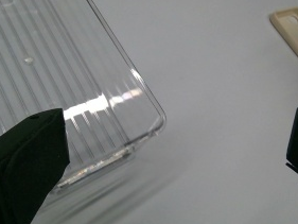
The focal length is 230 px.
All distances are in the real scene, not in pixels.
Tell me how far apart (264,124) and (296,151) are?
0.20 m

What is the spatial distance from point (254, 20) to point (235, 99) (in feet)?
0.54

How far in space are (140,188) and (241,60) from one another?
0.715ft

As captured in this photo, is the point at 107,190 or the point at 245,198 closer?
the point at 107,190

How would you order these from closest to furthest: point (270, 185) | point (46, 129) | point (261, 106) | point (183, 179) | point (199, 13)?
point (46, 129) → point (183, 179) → point (270, 185) → point (261, 106) → point (199, 13)

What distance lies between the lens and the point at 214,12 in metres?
0.34

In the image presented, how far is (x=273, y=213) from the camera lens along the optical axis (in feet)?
0.72

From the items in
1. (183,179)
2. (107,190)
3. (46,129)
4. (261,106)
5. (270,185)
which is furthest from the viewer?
(261,106)

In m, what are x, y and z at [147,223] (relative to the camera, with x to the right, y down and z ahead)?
(-0.001, 0.090, 0.184)

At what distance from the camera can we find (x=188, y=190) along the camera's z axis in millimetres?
205

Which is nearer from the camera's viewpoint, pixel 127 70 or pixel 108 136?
pixel 108 136

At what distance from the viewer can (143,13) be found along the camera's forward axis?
0.29m

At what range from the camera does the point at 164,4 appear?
309 millimetres

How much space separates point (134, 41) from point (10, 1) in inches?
5.12

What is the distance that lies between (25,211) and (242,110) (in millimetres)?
248

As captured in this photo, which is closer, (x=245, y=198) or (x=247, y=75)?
(x=245, y=198)

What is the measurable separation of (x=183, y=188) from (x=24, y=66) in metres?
0.18

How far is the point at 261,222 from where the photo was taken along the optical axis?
0.21 meters

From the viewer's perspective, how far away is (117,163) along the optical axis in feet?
0.65

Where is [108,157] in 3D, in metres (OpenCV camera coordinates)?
(-0.034, 0.039, 0.198)

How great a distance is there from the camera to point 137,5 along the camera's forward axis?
0.960 ft

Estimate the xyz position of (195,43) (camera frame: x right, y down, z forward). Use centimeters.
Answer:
(6.0, -8.8, 29.3)

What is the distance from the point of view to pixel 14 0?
0.24 metres
